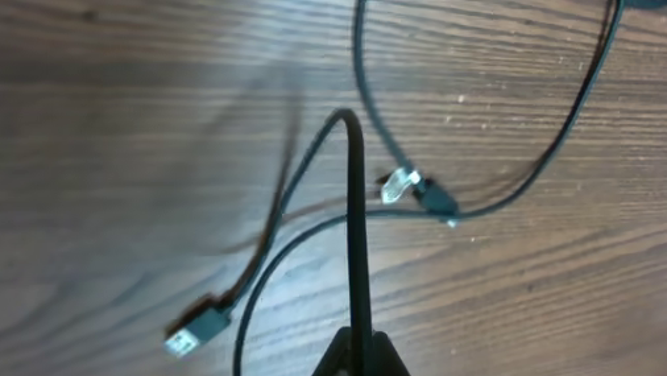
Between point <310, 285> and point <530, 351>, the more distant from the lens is point <530, 351>.
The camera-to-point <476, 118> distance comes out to 19.8 centimeters.
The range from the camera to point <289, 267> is 20.9 centimeters.
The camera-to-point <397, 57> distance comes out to 17.8 centimeters.
